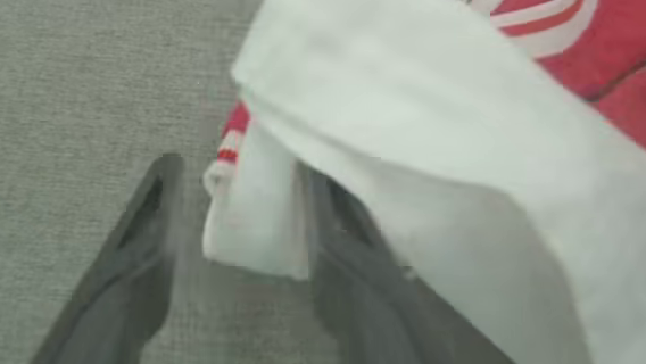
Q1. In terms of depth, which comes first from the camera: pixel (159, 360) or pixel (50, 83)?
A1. pixel (159, 360)

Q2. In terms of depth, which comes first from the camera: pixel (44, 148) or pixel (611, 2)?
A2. pixel (44, 148)

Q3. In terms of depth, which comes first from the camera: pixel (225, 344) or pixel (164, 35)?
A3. pixel (225, 344)

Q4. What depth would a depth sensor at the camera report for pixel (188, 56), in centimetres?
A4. 19.1 cm

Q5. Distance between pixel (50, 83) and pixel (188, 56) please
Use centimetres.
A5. 4.9 cm

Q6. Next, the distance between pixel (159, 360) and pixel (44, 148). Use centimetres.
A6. 7.4 cm

